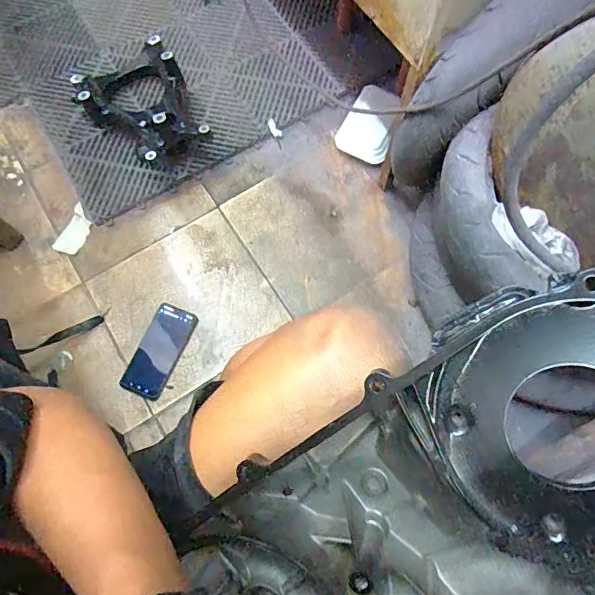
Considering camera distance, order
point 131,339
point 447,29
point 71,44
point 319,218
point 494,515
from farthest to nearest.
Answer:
point 71,44 > point 319,218 > point 131,339 > point 447,29 > point 494,515

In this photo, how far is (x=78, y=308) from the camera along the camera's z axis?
2.769 ft

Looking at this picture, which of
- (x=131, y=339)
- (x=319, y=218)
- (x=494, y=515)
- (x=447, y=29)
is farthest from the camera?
(x=319, y=218)

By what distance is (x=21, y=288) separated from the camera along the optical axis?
0.861 metres

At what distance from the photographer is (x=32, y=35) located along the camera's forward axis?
1.091m

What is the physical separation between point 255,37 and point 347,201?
48.6 cm

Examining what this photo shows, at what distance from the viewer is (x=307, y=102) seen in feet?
3.171

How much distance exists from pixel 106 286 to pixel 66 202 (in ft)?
0.675

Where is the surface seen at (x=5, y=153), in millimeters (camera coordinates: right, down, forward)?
(-617, -305, 961)

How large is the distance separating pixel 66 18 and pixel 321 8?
618 mm

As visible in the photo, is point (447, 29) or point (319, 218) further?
point (319, 218)

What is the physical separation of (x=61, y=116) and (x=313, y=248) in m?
0.620

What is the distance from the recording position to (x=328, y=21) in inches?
40.08

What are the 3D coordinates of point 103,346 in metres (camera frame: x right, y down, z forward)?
(-0.347, 0.087, 0.812)

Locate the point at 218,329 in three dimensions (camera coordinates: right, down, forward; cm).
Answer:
(-14.7, 6.0, 83.7)

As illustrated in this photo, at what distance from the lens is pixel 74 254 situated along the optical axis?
0.877 metres

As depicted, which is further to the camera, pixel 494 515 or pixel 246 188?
pixel 246 188

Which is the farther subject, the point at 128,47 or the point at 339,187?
the point at 128,47

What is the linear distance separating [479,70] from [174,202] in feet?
2.004

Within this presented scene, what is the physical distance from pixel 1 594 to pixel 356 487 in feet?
0.700

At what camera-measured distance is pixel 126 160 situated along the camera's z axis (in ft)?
2.946

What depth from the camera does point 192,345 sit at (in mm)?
826

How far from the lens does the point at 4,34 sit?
1.098 metres
